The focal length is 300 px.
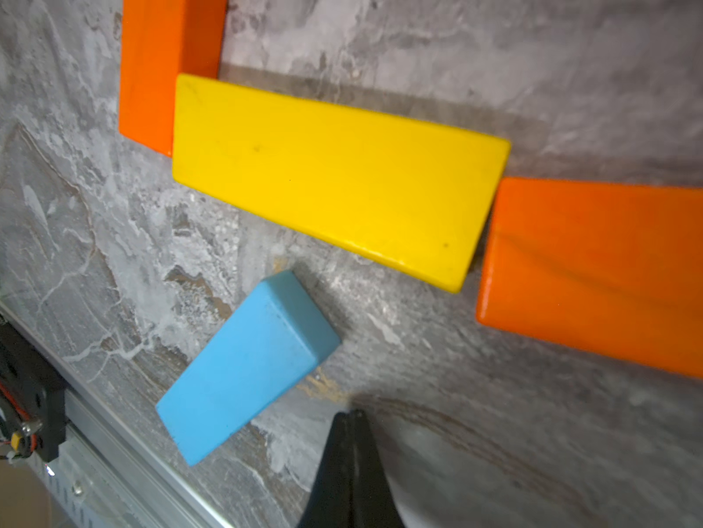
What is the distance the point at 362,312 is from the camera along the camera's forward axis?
8.9 cm

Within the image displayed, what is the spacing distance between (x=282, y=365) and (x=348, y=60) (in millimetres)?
80

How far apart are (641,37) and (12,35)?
25.0 centimetres

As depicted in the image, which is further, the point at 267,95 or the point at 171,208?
the point at 171,208

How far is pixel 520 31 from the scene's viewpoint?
0.201 ft

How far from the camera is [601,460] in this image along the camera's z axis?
0.07 meters

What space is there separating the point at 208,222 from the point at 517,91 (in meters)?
0.10

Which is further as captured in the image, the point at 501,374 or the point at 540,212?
the point at 501,374

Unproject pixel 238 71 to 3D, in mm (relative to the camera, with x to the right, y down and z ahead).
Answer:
(-36, -56, 92)

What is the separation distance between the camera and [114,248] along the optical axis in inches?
5.49

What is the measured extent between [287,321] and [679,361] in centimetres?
8.1

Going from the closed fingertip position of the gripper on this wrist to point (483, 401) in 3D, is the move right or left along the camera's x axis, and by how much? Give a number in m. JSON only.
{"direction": "right", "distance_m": 0.034}

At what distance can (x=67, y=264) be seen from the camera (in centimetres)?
16.2

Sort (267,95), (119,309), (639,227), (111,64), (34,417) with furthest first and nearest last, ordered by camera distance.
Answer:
(34,417) → (119,309) → (111,64) → (267,95) → (639,227)

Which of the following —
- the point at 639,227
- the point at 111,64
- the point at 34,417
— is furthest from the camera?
the point at 34,417

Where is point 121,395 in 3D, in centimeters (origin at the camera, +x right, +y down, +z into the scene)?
(-12.6, 6.7, 16.2)

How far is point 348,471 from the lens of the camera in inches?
2.75

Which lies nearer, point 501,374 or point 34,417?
point 501,374

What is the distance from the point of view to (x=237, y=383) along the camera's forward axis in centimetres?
9.7

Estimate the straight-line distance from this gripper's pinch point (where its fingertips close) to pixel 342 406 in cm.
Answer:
0.7

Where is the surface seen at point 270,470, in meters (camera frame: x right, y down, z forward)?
(-0.033, 0.078, 0.120)

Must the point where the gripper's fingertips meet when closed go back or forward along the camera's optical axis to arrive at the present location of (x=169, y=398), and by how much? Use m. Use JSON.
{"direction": "forward", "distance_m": 0.022}

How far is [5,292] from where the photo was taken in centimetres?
20.9

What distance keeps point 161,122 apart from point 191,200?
0.03 meters

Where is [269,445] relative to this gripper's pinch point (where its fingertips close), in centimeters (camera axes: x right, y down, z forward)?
(-3.3, 1.8, 2.2)

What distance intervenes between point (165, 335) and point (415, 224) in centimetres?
12.8

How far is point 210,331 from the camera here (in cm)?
12.1
